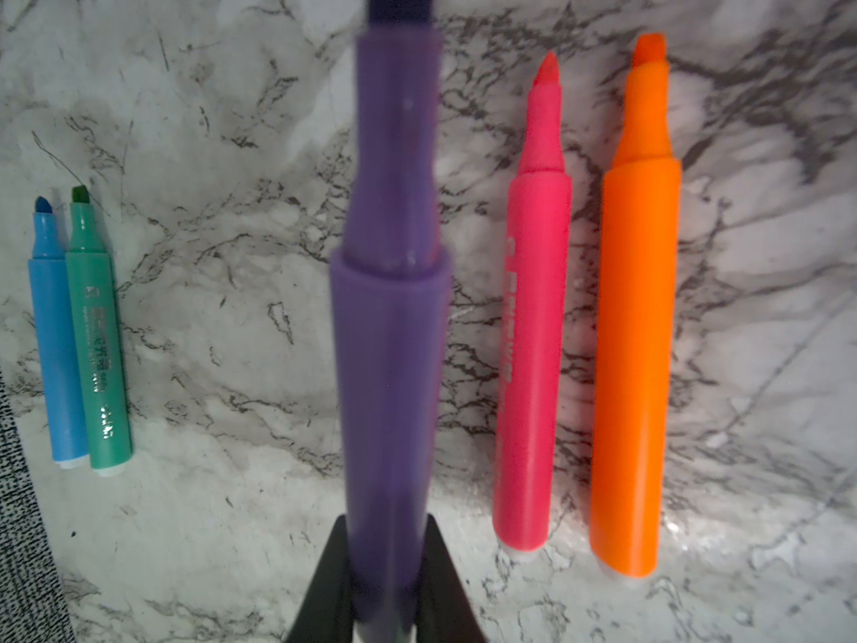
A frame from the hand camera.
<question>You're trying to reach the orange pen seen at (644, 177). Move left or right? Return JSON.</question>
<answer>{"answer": "right"}</answer>
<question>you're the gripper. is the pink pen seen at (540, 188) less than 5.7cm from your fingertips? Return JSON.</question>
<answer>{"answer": false}</answer>
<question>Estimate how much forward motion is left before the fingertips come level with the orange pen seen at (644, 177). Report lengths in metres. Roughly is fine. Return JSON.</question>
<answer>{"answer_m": 0.02}</answer>
